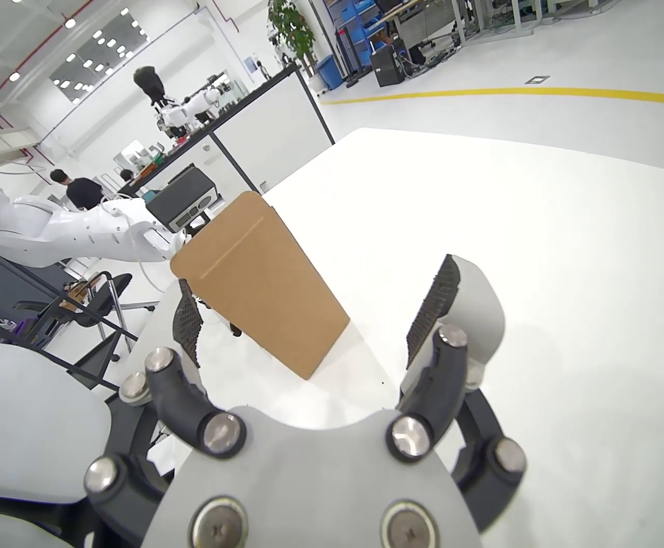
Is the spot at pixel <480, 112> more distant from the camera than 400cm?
No.
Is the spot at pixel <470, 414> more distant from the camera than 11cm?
No.
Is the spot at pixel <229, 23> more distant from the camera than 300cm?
Yes.
